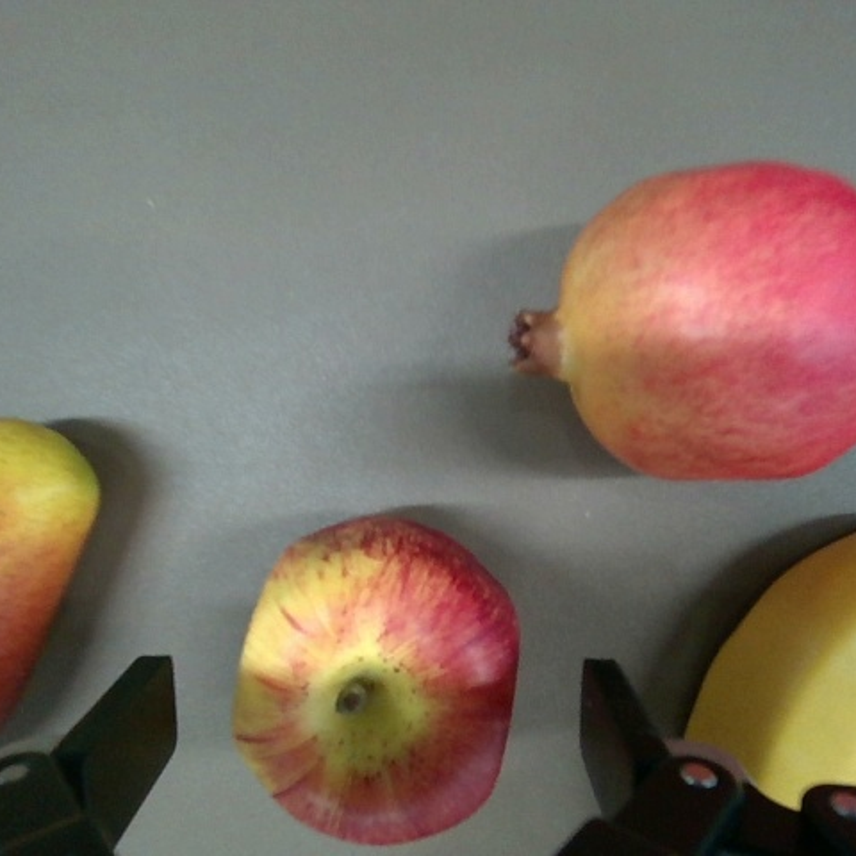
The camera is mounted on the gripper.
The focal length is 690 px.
- How far is the apple @ (377, 674) from the end of the gripper fingers?
- 2.2cm
